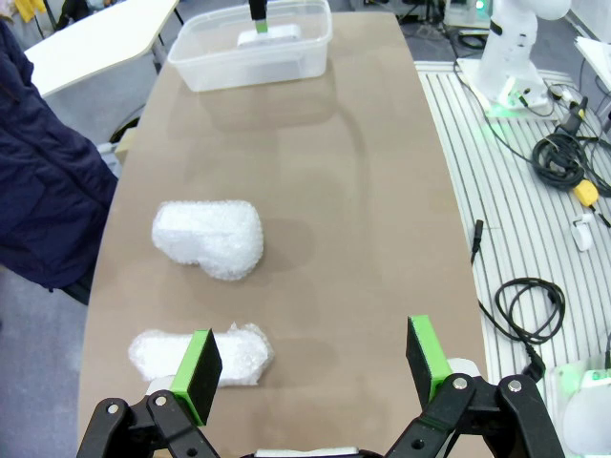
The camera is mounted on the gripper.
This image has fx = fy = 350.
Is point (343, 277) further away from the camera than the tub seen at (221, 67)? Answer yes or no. No.
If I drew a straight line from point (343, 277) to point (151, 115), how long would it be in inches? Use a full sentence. As the crow flies, point (343, 277) to point (151, 115) is 21.2 inches.
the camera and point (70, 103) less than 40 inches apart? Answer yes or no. No.
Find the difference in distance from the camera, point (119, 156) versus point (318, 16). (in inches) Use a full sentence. The distance from the camera to point (119, 156) exceeds that to point (318, 16) by 36.0 inches.
